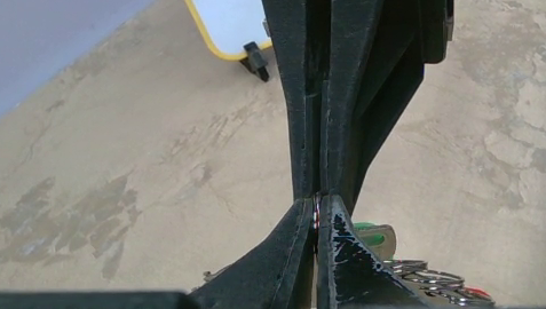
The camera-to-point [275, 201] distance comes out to 382 mm.
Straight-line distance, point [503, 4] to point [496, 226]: 298 mm.
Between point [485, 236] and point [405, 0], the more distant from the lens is point [485, 236].
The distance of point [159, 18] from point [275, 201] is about 455 mm.
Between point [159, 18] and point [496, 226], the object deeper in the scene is point [159, 18].
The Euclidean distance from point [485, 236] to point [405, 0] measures 193 mm.
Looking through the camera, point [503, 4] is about 488 mm away.
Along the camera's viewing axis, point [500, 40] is 444 mm out.
